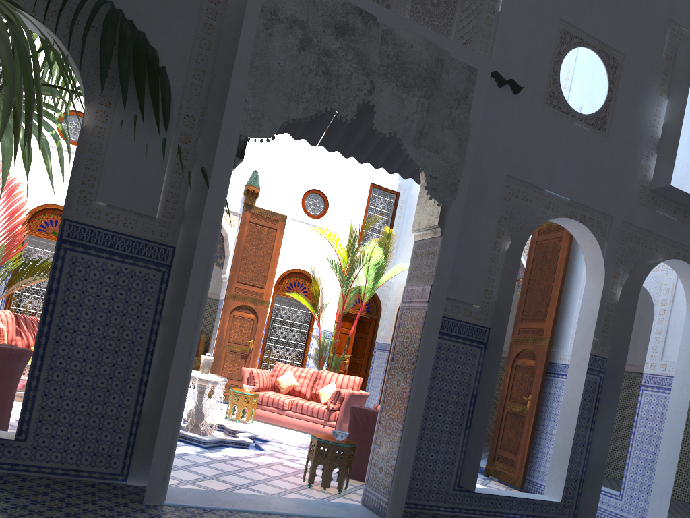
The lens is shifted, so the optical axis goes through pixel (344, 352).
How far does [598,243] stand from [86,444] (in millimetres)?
3016

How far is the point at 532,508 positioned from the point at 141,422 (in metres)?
2.40

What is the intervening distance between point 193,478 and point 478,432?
5.45ft

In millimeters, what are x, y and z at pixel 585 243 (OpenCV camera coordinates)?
(1478, -667, 3631)

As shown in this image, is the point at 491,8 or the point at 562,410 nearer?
the point at 491,8

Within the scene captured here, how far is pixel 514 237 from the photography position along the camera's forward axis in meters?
3.47

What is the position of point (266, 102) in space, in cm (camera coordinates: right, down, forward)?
(-34, -108, 255)

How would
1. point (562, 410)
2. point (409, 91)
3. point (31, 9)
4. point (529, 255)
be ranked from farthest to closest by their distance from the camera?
point (529, 255) → point (562, 410) → point (409, 91) → point (31, 9)

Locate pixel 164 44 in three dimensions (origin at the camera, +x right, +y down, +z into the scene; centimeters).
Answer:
(-80, -137, 262)

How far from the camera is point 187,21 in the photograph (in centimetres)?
266

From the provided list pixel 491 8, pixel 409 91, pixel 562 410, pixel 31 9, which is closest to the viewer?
pixel 31 9

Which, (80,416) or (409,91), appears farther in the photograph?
(409,91)

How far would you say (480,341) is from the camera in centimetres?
343

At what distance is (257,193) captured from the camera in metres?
7.43

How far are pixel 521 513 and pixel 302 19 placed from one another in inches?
116

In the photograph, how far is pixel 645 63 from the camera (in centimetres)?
379

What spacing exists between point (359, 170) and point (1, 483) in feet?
21.8

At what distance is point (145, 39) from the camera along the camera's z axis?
2573 mm

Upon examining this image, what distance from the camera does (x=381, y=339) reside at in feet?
27.4

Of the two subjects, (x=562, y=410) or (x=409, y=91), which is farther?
(x=562, y=410)

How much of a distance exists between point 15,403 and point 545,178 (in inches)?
166

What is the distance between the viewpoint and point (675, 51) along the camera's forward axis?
3.90 meters

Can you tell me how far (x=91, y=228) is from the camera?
8.41ft
